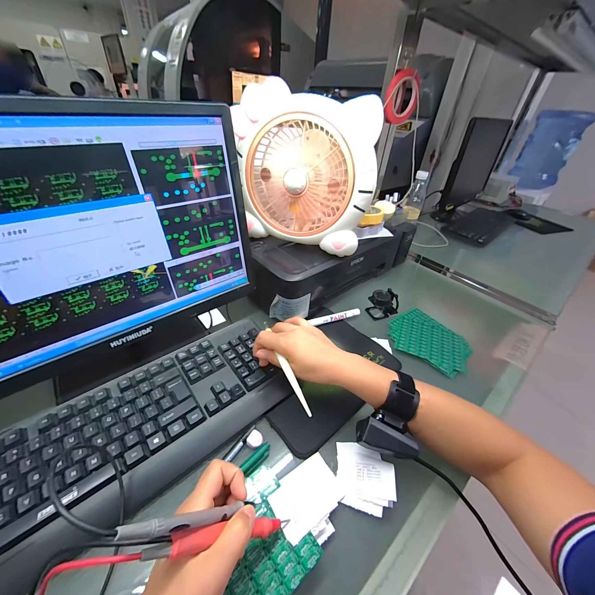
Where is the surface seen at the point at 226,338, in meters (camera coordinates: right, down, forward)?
(-0.121, 0.069, 0.435)

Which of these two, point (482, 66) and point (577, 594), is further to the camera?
point (482, 66)

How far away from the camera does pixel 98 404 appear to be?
328 mm

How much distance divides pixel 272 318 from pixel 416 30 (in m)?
0.75

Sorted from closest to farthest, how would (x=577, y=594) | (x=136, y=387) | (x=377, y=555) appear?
1. (x=577, y=594)
2. (x=377, y=555)
3. (x=136, y=387)

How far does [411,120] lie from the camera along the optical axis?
1.41 m

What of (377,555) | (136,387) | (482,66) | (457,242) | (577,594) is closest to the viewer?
(577,594)

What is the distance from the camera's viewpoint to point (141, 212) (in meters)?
0.33

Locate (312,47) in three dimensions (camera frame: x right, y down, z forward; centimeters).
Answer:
(11.4, -187.0, 191.8)

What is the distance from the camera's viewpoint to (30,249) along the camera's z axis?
0.28 metres

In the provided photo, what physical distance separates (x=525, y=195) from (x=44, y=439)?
2.27 m

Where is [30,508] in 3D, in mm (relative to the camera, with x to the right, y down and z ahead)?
(-262, 207, 252)

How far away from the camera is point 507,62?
1.10m

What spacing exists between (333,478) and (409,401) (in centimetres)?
13.3

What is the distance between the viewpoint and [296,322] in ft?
1.31

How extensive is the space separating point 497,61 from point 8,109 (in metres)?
1.69

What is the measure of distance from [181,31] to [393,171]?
1.63 m

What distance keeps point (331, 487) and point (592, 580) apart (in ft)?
0.70

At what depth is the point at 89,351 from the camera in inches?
16.39

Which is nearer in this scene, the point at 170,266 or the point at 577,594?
the point at 577,594

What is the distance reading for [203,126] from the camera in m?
0.34

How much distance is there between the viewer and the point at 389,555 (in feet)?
0.88

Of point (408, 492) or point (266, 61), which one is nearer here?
point (408, 492)
